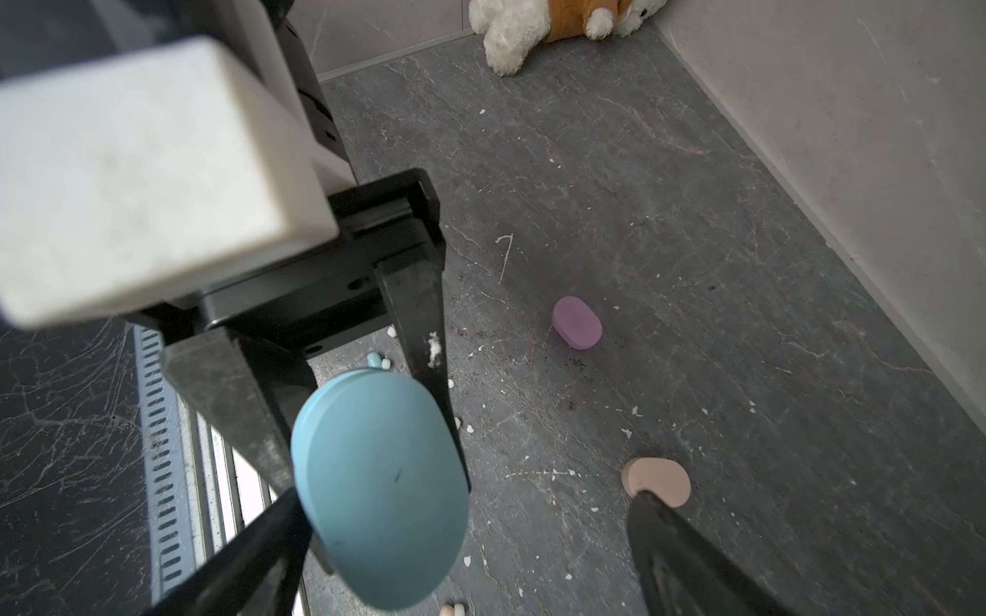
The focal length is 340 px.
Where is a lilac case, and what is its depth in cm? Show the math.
Location: (575, 323)
Opposite edges: (556, 303), (596, 343)
Apparent size = sqrt((596 - 556)**2 + (343 - 303)**2) = 57 px
True size ~ 6.0 cm
Distance from the camera = focal length * true size / apparent size = 340 * 6.0 / 57 = 35.8 cm
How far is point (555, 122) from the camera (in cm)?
50.4
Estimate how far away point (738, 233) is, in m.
0.44
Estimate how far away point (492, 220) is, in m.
0.45
